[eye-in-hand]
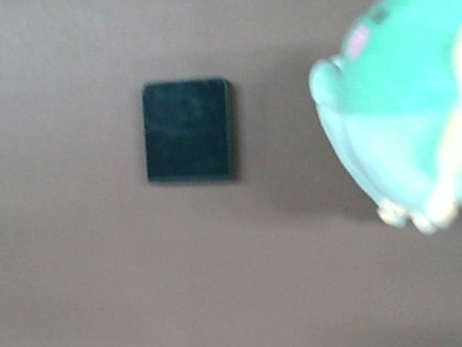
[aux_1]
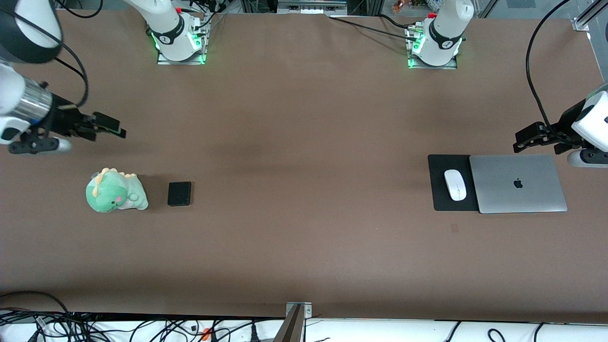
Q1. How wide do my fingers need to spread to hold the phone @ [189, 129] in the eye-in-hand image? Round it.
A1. Around 7 cm.

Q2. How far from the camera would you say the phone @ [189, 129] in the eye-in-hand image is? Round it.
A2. Around 46 cm.

